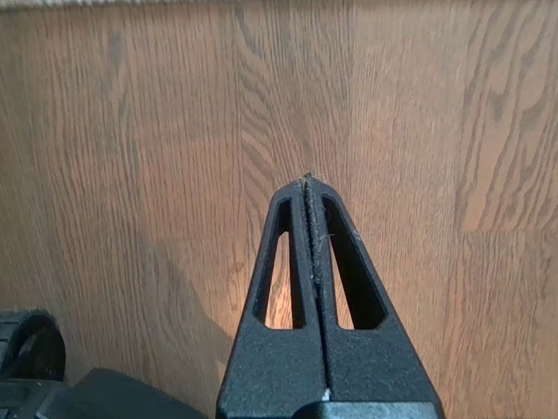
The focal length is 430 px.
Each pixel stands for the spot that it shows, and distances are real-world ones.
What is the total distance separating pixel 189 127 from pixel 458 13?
316 millimetres

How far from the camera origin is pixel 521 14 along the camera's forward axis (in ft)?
1.480

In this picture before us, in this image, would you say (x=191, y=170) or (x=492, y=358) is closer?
(x=191, y=170)

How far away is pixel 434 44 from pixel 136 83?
0.331 m

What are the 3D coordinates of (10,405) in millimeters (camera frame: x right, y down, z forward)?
(-233, 170, 360)

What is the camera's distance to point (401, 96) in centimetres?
47.4

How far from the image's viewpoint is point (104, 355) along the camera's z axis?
567 mm

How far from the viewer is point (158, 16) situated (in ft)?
1.497

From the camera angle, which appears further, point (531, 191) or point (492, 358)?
point (492, 358)

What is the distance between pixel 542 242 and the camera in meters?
0.516

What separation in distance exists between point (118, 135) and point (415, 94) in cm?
34.1

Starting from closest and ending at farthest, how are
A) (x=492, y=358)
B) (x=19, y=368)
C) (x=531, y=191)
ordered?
(x=19, y=368) → (x=531, y=191) → (x=492, y=358)

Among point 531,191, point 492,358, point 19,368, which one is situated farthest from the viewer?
point 492,358

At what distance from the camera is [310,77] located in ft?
1.545

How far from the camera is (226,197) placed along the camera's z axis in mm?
509

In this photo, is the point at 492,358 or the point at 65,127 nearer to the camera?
the point at 65,127

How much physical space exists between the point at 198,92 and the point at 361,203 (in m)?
0.228

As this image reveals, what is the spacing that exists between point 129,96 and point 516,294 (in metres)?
0.524

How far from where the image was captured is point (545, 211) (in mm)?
507

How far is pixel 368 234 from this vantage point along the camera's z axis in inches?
20.25

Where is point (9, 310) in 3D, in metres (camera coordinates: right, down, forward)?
(-0.358, 0.134, 0.551)

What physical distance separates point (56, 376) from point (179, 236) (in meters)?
0.234

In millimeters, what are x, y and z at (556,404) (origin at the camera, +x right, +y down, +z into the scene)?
(373, 263, 574)
